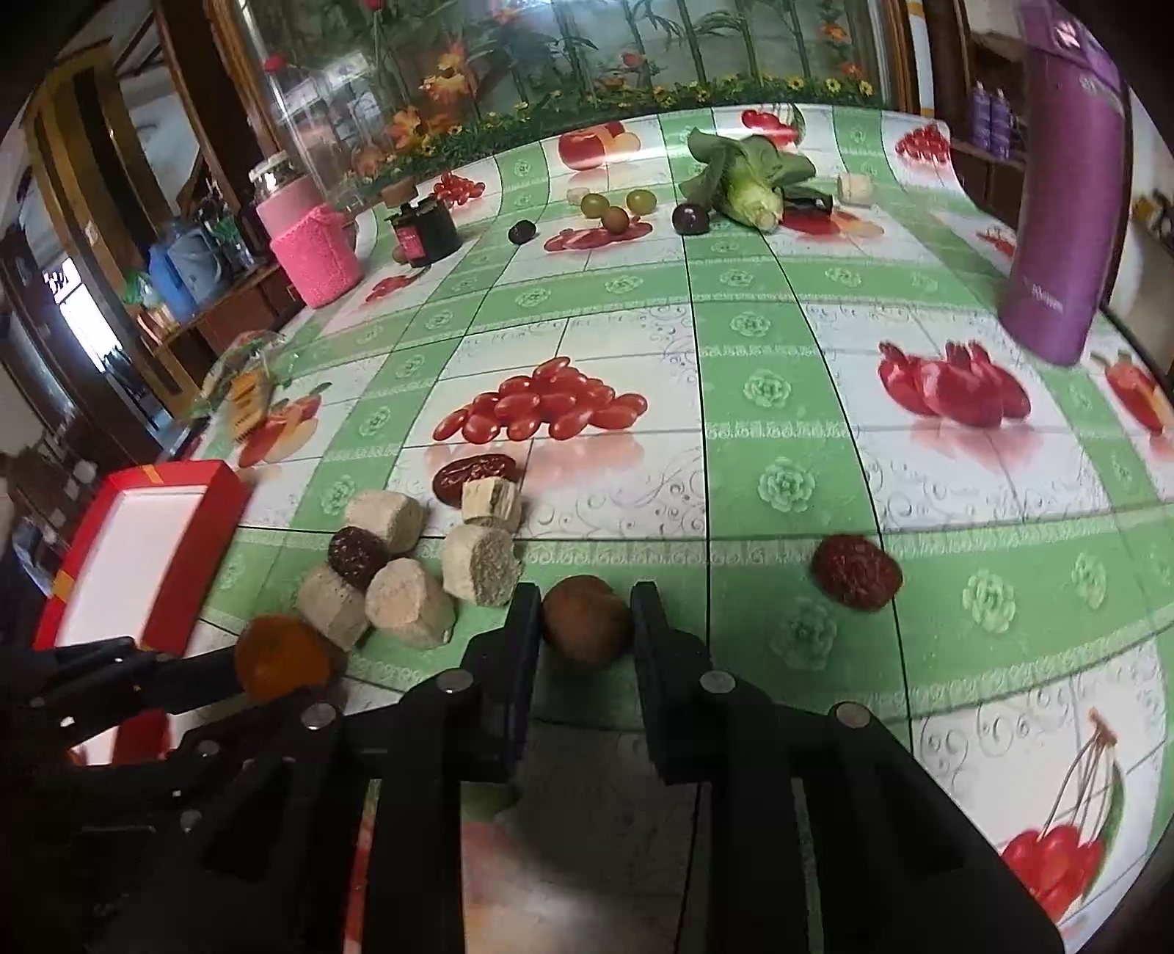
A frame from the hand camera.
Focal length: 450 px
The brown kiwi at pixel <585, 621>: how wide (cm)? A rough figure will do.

3 centimetres.

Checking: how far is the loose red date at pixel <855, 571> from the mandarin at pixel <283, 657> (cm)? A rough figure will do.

17 centimetres.

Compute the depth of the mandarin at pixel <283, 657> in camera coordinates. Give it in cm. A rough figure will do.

11 centimetres.

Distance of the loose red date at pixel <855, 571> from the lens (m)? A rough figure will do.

0.10 metres.

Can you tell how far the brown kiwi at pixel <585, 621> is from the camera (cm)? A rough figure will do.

11 centimetres.

